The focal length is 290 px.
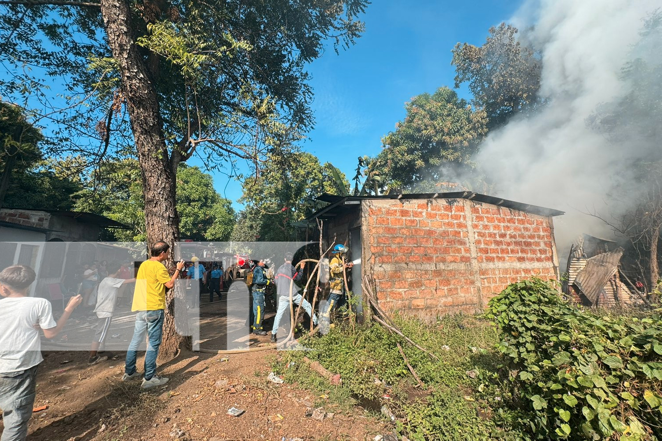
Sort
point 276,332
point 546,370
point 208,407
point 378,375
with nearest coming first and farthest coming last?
point 546,370, point 208,407, point 378,375, point 276,332

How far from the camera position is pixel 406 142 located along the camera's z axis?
53.5ft

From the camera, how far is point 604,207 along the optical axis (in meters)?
11.6

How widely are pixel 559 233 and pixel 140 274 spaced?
14.8 metres

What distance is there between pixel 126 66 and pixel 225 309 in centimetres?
810

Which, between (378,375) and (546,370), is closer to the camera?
(546,370)

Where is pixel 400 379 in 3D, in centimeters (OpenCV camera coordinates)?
(97, 223, 403)

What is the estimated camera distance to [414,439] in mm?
2955

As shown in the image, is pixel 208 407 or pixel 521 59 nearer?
pixel 208 407

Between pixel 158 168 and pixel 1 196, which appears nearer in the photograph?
pixel 158 168

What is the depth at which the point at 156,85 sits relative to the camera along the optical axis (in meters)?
6.57

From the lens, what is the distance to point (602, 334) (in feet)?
7.40

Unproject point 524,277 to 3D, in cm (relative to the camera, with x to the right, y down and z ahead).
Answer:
(525, 154, 777)

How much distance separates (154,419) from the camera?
3164 millimetres

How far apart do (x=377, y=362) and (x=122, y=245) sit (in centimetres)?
2078

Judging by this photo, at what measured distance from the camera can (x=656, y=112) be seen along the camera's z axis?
9.52 m

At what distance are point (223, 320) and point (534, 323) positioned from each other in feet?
25.4

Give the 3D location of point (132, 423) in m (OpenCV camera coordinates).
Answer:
(-2.12, 2.17, 3.07)

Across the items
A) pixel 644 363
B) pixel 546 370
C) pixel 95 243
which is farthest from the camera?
pixel 95 243

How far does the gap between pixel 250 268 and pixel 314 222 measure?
8.55 feet

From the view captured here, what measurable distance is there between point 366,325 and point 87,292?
6771 mm

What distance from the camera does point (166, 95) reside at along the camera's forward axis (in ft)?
24.1

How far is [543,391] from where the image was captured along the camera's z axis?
97.9 inches
